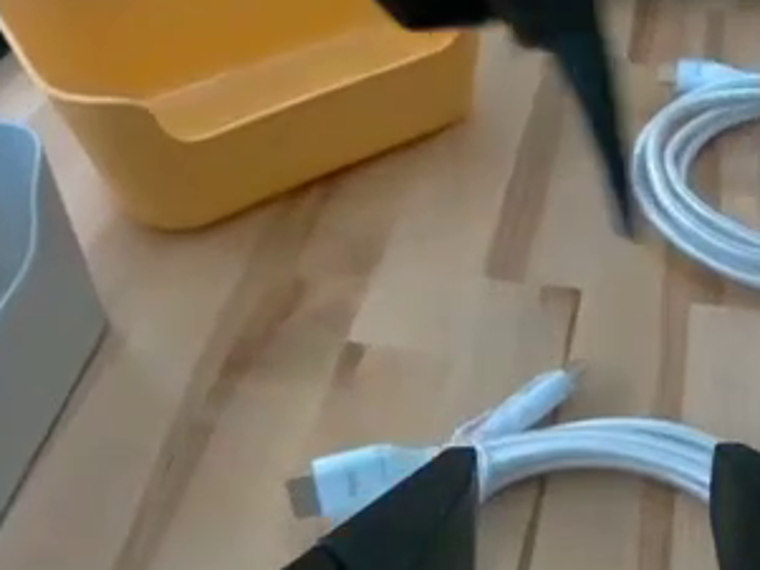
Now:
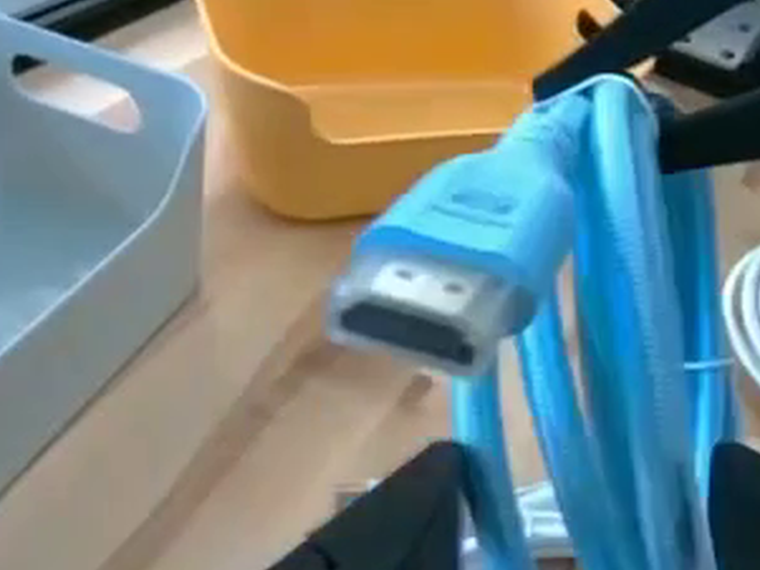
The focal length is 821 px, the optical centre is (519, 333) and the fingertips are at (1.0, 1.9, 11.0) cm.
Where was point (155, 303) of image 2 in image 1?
[62, 354]
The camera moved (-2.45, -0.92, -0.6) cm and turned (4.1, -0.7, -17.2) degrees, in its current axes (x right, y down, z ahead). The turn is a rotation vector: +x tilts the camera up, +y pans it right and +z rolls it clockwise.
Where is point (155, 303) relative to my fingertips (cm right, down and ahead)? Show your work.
Match in image 1: (62, 354)
Lens distortion: small
Corrected for the turn = (62, 354) rotated by (-4.1, 0.7, 17.2) degrees = (81, 278)
Parallax in x = 81 − 155 = -74 px
Pixels from centre = 81 − 519 = -438 px
Depth = (focal length × move right − pixels from centre × move ahead) / parallax = (821 × (-2.45) − (-438) × (-0.6)) / (-74) = (-2011.45 − 262.8) / (-74) = -2274.25 / (-74) = 30.7 cm
Right of the camera = (x − centre x) × depth / focal length = (155 − 519) × 30.7 / 821 = -13.6 cm
Down from the camera = (y − centre y) × depth / focal length = (303 − 333) × 30.7 / 821 = -1.1 cm
From the fingertips = (right, down, depth) − fingertips = (-13.6, -1.1, 30.7) − (1.0, 1.9, 11.0) = (-14.6, -3.0, 19.7) cm
If I closed now, would that point be between the fingertips? no
